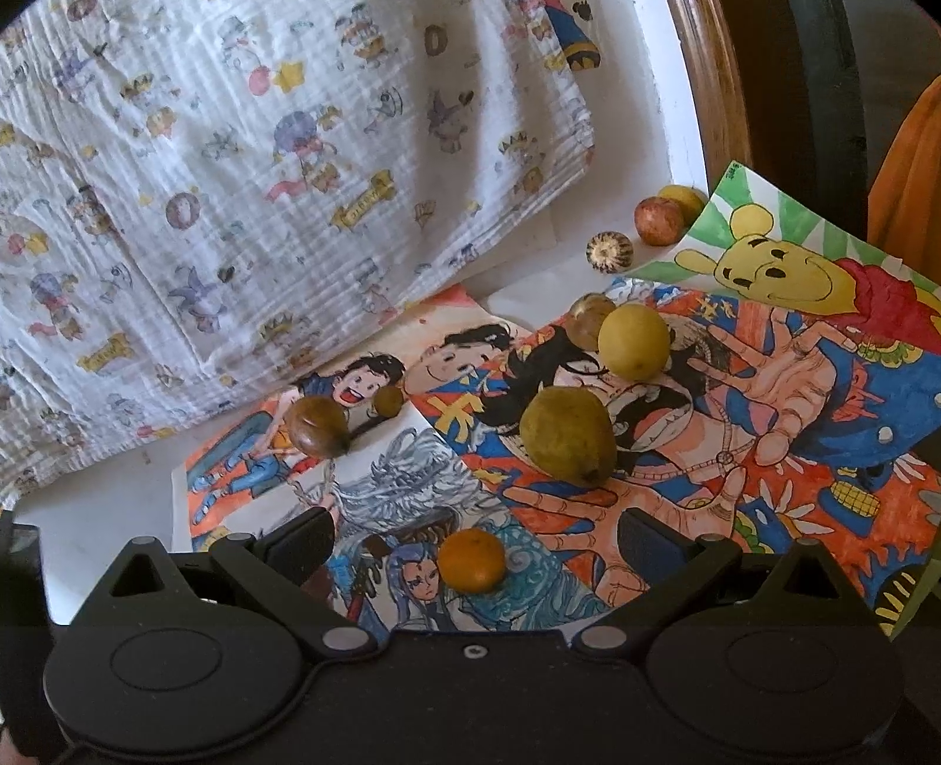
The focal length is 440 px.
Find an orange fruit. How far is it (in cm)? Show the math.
Pixel: (472, 559)
Opposite edges: (438, 567), (506, 556)
Apparent span = √((506 − 438)² + (567 − 556)²) = 69 px
Physical span ≈ 3.7 cm
Depth = focal length × physical span ÷ apparent span = 440 × 3.7 ÷ 69 = 23.6 cm
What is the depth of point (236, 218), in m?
0.33
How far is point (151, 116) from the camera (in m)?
0.24
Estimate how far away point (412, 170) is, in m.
0.37
